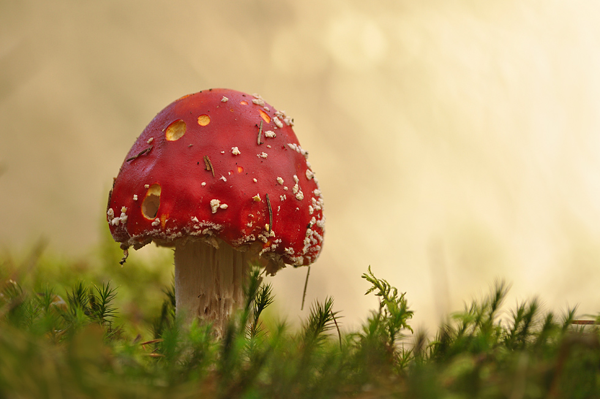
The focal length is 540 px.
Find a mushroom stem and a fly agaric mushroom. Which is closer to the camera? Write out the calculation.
Mushroom stem: pixel (209, 281), depth ≈ 19.4 cm
Fly agaric mushroom: pixel (218, 197), depth ≈ 17.2 cm
Comparison: 17.2 < 19.4
Closer: fly agaric mushroom
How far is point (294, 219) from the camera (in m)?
0.185
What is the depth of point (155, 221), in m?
0.169
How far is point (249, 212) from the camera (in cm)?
17.4
